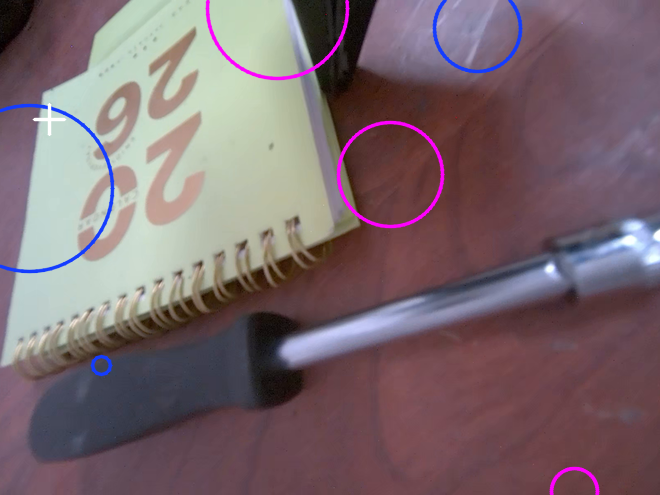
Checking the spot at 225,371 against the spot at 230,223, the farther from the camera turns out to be the spot at 230,223.
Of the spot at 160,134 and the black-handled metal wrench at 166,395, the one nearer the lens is the black-handled metal wrench at 166,395.
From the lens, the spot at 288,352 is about 64 millimetres away.
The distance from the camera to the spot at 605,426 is 49 millimetres.
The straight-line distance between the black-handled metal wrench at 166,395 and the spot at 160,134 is 97 millimetres.
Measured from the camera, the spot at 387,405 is 64 millimetres away.
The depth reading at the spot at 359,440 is 64 millimetres.
